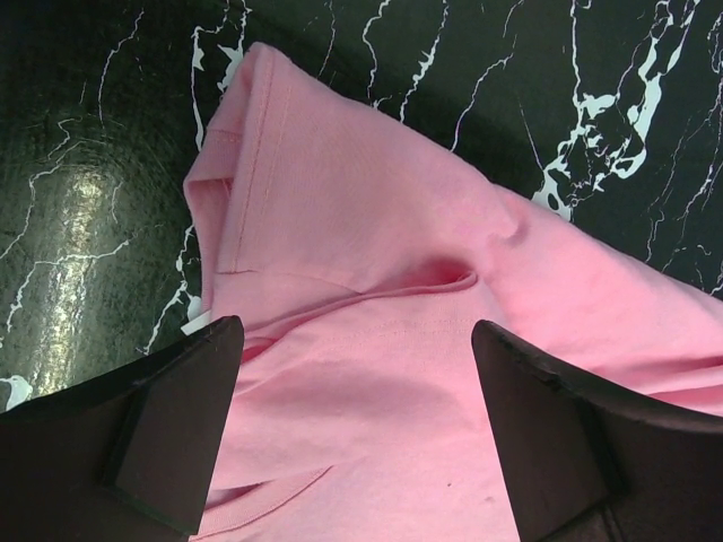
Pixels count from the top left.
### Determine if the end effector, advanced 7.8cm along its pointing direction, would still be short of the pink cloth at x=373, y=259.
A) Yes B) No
B

